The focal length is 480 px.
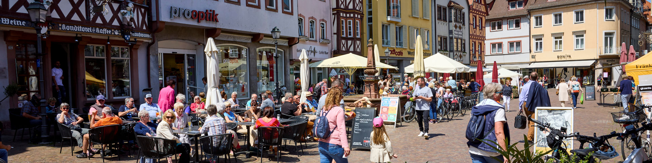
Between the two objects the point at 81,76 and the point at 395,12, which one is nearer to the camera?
the point at 81,76

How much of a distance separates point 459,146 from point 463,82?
54.7 feet

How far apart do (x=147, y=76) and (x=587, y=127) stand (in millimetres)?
13858

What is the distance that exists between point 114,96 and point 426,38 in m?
27.7

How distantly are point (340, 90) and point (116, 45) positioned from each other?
1172cm

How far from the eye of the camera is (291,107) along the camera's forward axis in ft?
38.0

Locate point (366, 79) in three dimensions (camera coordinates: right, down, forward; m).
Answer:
(1.28, -0.07, 15.25)

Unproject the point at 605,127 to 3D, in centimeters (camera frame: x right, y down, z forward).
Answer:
(760, 125, 1301)

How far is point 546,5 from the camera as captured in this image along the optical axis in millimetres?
46531

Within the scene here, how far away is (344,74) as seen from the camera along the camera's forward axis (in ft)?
96.5

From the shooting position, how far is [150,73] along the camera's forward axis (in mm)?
16547

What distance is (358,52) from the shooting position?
2947 cm

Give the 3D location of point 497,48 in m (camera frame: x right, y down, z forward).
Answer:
(18.11, -3.46, 50.47)

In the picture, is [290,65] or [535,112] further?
[290,65]

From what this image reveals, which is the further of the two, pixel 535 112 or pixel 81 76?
pixel 81 76

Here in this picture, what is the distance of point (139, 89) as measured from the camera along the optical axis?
16172mm

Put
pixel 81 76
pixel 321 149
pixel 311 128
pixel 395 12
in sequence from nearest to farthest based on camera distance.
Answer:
pixel 321 149 < pixel 311 128 < pixel 81 76 < pixel 395 12

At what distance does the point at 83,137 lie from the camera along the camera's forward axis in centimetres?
882

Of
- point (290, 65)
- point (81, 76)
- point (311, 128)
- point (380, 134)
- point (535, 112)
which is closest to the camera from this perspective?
point (380, 134)

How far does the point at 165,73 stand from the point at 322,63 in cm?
673

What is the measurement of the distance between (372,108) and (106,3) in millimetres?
8621

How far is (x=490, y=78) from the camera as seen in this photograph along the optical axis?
1223 inches

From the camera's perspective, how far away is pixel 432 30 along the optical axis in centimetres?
3934
